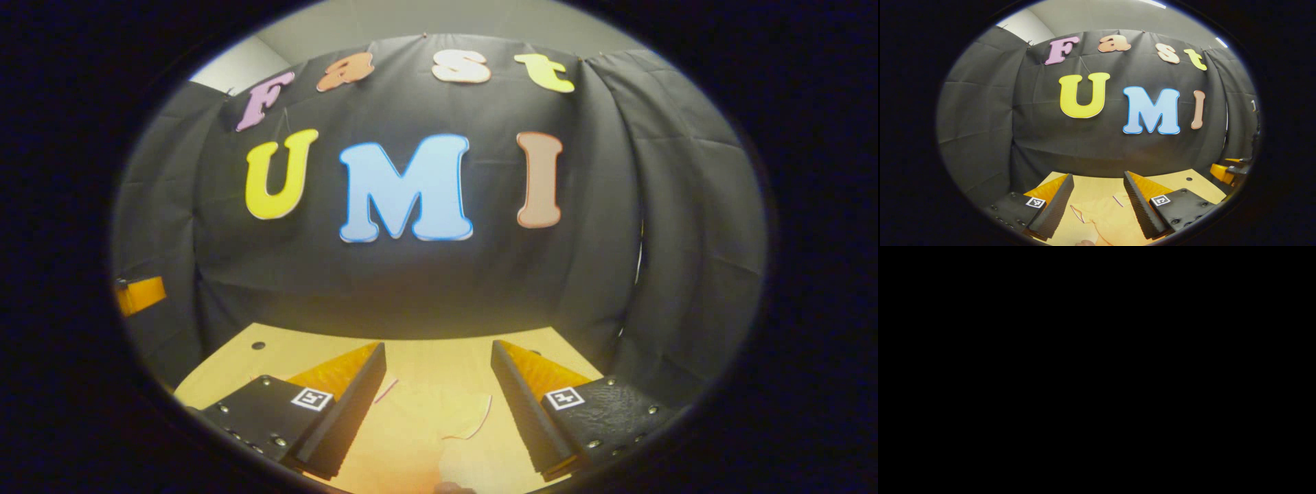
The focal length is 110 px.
Input: the spot at (1051, 70) further from lens than the spot at (1175, 175)
Return a boolean.
Output: True
Input: What's the depth of the spot at (1058, 103) in this frame? (Unit: mm) Use a full sentence.
Output: Relative to the camera, the spot at (1058, 103) sits at a depth of 788 mm.
Input: How far does the camera sit from the spot at (1076, 117)? (Unit: mm) Tell me briefly.
Output: The depth at the spot at (1076, 117) is 755 mm.
